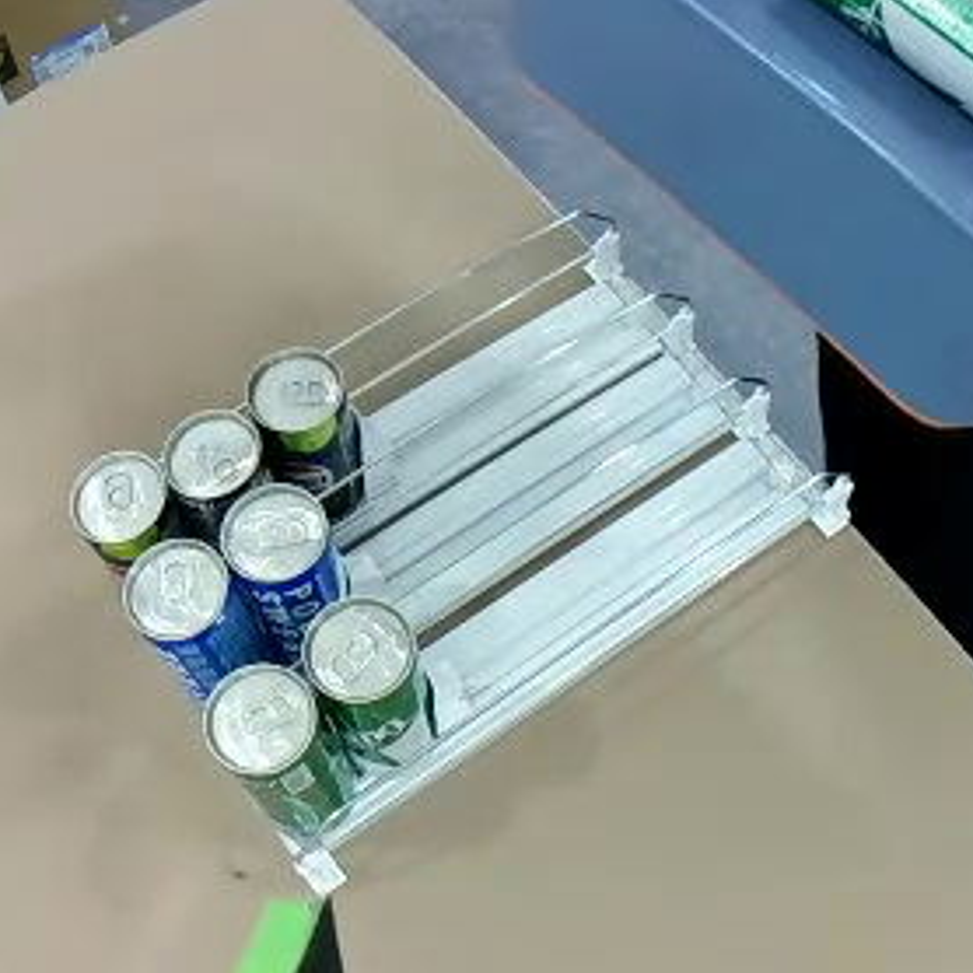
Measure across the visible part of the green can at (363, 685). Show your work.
Real span ≈ 5.0 cm
Edge pixels: (322, 706), (419, 658)
Apparent span = √((419 − 322)² + (706 − 658)²) = 108 px
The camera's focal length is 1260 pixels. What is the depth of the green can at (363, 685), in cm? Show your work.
Distance = focal length × real span ÷ apparent span = 1260 × 5.0 ÷ 108 = 58.3 cm
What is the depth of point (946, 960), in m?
0.658
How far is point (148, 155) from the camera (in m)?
0.840
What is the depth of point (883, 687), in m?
0.719
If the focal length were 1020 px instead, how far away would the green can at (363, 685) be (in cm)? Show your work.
Distance = focal length × real span ÷ apparent span = 1020 × 5.0 ÷ 108 = 47.2 cm
